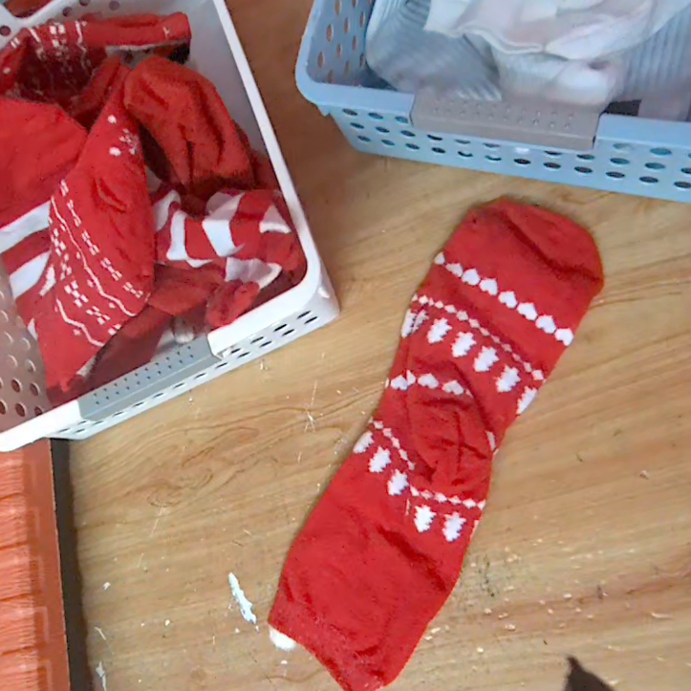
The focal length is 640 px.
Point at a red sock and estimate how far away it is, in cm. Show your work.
Position in the image: (511, 286)
Edge pixels: (324, 665), (547, 210)
Apparent span = √((547 − 324)² + (665 − 210)²) = 507 px
True span ≈ 25.7 cm
Distance = focal length × true span / apparent span = 640 × 25.7 / 507 = 32.4 cm
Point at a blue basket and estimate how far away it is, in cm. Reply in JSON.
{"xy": [492, 127], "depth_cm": 28.9}
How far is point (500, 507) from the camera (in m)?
0.333
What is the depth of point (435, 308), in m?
0.352
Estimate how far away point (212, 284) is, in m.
0.374
